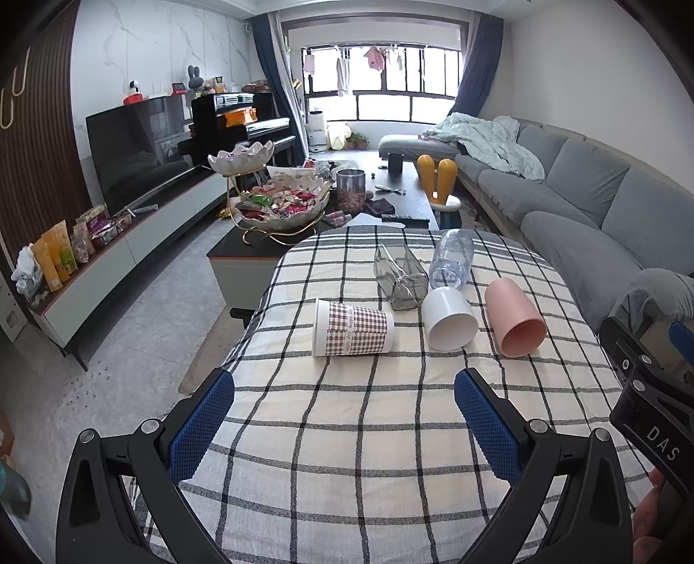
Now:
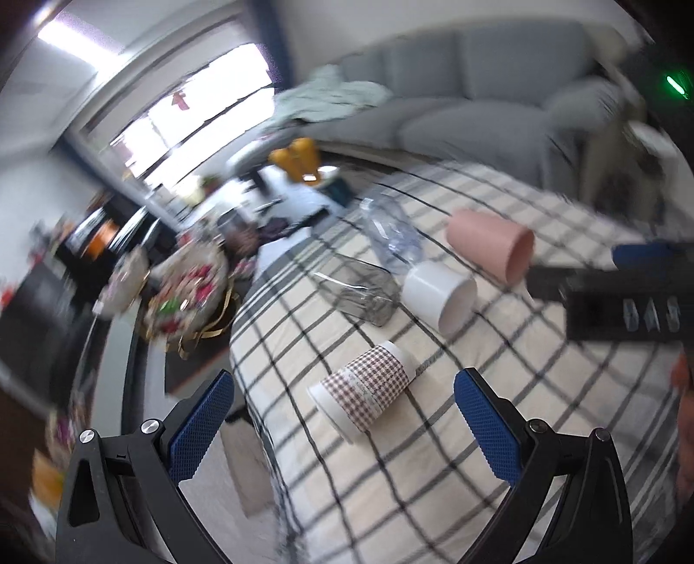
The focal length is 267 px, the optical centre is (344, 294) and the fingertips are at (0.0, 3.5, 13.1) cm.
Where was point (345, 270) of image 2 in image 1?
[403, 262]
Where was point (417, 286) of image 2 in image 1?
[438, 298]
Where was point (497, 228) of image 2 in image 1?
[522, 305]
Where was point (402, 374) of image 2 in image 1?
[381, 343]
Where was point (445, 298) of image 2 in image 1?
[447, 315]
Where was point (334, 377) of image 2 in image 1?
[340, 307]
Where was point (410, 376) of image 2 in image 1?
[384, 349]
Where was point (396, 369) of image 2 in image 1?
[379, 336]
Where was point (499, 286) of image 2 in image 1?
[494, 350]
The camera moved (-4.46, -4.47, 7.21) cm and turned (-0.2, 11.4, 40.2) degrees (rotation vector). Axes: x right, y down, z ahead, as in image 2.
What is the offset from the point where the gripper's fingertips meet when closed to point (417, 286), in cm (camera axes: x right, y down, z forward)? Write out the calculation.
Same point in image 1: (438, 298)
Lens distortion: small
Corrected for the turn = (438, 298) rotated by (0.2, -11.4, -40.2) degrees = (367, 256)
Disparity in x = 367 - 417 = -50 px
Pixels from centre = 367 - 344 = 23 px
Depth = (focal length × move right - pixels from centre × move ahead) / disparity = (267 × (-4.46) - 23 × 7.21) / (-50) = (-1190.82 - 165.83) / (-50) = -1356.65 / (-50) = 27.1 cm
Right of the camera ≈ 7.7 cm
Down from the camera ≈ -0.9 cm
Offset = (right, down, depth) - fingertips = (7.7, -0.9, 27.1) - (0.0, 3.5, 13.1) = (7.7, -4.4, 14.0) cm
Between the fingers? no
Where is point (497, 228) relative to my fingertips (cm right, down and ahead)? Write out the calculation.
Same point in image 1: (522, 305)
Lens distortion: significant, but it mostly cancels in the depth
Corrected for the turn = (522, 305) rotated by (0.2, -11.4, -40.2) degrees = (426, 214)
Disparity in x = 426 - 497 = -71 px
Pixels from centre = 426 - 344 = 82 px
Depth = (focal length × move right - pixels from centre × move ahead) / disparity = (267 × (-4.46) - 82 × 7.21) / (-71) = (-1190.82 - 591.22) / (-71) = -1782.04 / (-71) = 25.1 cm
Right of the camera ≈ 16.8 cm
Down from the camera ≈ -7.2 cm
Offset = (right, down, depth) - fingertips = (16.8, -7.2, 25.1) - (0.0, 3.5, 13.1) = (16.8, -10.7, 12.0) cm
Between the fingers? no
